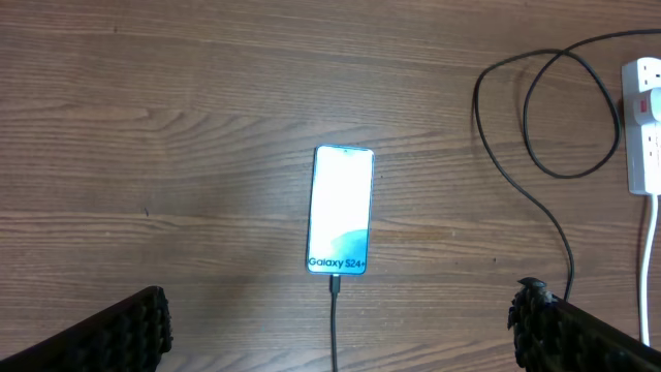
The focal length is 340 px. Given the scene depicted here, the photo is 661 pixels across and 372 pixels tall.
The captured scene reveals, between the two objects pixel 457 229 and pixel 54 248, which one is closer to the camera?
pixel 54 248

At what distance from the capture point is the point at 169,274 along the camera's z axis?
0.383m

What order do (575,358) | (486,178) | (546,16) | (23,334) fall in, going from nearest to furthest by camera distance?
(575,358) < (23,334) < (486,178) < (546,16)

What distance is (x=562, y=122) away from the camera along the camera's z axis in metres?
0.499

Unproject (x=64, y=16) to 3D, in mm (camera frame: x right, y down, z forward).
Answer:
(-303, -194, 378)

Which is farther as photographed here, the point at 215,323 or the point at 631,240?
the point at 631,240

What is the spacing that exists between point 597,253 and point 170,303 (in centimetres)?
59.4

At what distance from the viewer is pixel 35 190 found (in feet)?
1.186

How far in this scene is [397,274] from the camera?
0.435 meters

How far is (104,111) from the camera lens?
38.0cm

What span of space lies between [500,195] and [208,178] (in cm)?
39.1

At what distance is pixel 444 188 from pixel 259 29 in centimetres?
31.7

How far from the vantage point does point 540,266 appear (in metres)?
0.477

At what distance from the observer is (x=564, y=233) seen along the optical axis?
1.604 ft

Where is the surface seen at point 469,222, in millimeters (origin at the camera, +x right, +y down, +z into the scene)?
(189, 49, 459)

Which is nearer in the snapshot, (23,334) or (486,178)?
(23,334)

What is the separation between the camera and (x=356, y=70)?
44.1 centimetres

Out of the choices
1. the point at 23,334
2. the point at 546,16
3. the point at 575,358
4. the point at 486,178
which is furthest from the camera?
the point at 546,16

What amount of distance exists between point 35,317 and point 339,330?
1.093ft

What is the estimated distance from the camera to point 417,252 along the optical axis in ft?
1.450

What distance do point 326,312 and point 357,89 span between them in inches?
11.30

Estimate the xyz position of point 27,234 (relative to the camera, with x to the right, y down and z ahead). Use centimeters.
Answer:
(-32.7, 5.1, 35.8)
